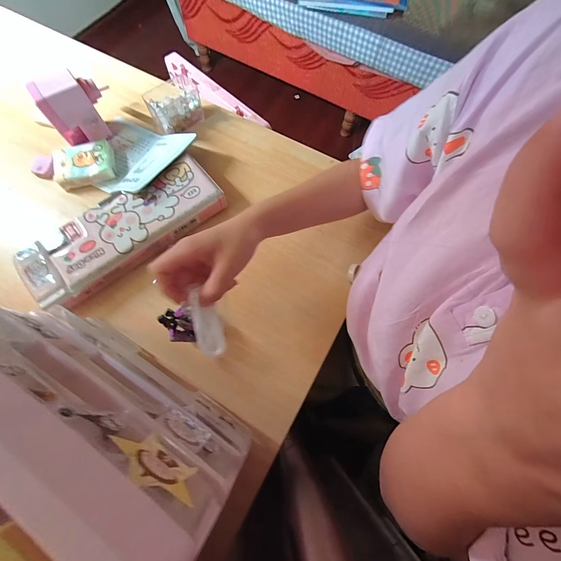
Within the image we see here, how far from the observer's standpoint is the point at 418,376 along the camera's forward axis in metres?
0.204

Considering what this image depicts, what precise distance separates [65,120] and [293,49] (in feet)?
3.784

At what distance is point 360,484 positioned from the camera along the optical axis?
0.765 meters

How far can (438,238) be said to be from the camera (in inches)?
7.45

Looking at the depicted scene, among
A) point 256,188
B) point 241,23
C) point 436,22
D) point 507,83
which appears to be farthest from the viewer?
point 241,23

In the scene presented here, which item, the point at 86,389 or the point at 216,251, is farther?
the point at 216,251

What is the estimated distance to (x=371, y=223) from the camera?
1.216 ft

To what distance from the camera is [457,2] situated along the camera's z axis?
950 mm

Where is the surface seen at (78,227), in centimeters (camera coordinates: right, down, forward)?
(-24.2, -6.4, 33.0)

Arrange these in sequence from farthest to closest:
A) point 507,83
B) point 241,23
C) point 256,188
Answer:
point 241,23 → point 256,188 → point 507,83

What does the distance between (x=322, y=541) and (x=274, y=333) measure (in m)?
0.182

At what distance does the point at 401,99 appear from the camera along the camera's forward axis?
43.47 inches

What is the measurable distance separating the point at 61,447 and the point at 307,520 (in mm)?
215

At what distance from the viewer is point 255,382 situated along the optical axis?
304 mm

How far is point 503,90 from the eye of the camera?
15.2cm

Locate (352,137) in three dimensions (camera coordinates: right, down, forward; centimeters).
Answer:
(37.3, -74.0, 141.9)

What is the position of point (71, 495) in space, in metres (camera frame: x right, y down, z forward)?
(-0.063, 0.065, 0.083)

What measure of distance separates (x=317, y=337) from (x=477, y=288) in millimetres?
185

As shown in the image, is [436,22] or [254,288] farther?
[436,22]

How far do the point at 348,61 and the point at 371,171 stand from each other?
1.079 meters

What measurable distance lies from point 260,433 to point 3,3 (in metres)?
2.766

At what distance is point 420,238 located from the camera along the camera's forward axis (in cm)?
20.5

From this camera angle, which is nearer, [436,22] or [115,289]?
[115,289]
